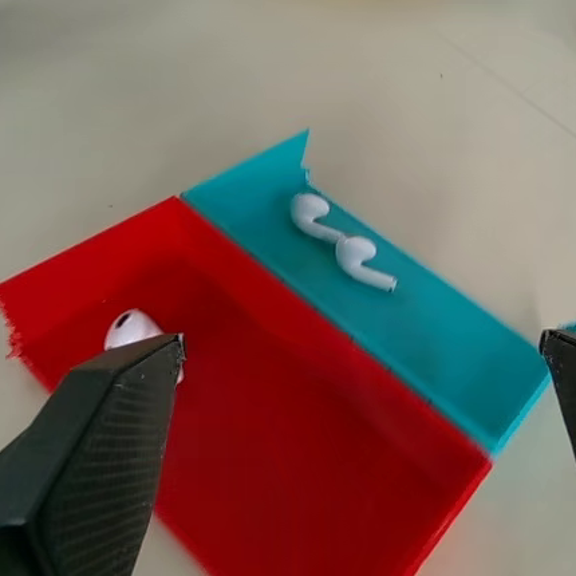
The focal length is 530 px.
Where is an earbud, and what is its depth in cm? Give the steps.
Location: (355, 251)
Edge pixels: (346, 237), (378, 289)
Size in the image = sqrt((378 - 346)^2 + (289 - 237)^2) = 61 px
Physical size ≈ 2.7 cm
Depth = focal length * physical size / size in the image = 530 * 2.7 / 61 = 23.5 cm
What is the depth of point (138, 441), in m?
0.079
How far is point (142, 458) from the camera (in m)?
0.080
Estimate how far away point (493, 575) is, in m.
0.159
